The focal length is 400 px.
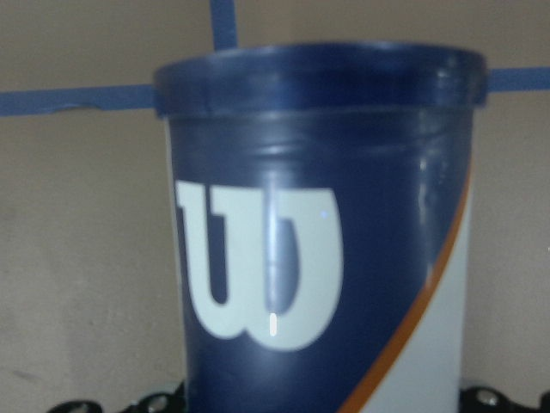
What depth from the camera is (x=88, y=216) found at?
17.6cm

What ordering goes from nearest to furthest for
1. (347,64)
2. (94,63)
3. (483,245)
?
1. (347,64)
2. (94,63)
3. (483,245)

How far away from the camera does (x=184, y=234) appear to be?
0.114 metres

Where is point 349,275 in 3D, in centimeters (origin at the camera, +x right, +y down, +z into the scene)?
(1.7, 1.6, 9.4)

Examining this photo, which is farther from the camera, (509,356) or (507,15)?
(509,356)

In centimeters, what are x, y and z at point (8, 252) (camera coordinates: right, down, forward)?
(-12.0, 2.0, 17.8)

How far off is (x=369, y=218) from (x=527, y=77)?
0.433 ft

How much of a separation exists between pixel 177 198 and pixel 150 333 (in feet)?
0.332

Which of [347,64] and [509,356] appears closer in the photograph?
[347,64]

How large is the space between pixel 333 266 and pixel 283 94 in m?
0.041

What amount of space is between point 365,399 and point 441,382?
1.05 inches

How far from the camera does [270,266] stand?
0.096m

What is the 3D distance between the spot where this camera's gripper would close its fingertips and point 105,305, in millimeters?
95

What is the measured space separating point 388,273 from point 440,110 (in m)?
0.042

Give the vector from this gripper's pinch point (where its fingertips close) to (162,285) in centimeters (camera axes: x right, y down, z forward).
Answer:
(-6.4, -2.2, 2.2)

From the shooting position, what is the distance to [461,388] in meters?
0.111

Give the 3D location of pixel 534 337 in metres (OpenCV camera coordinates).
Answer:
(0.126, 0.063, 0.194)

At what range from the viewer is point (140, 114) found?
17.0 centimetres

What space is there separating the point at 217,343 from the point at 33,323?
0.125 metres

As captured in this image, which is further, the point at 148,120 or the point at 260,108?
the point at 148,120

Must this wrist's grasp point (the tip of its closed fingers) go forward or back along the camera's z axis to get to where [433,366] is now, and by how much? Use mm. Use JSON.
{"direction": "back", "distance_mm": 52}

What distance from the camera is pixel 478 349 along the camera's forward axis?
19.4cm

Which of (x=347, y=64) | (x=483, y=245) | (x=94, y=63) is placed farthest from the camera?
(x=483, y=245)

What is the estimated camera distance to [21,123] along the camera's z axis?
16.9 centimetres

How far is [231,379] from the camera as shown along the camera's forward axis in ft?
0.342

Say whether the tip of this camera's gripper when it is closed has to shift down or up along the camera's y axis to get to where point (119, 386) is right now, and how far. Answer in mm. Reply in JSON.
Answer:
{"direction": "down", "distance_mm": 28}

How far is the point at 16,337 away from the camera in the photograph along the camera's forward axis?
0.185 metres
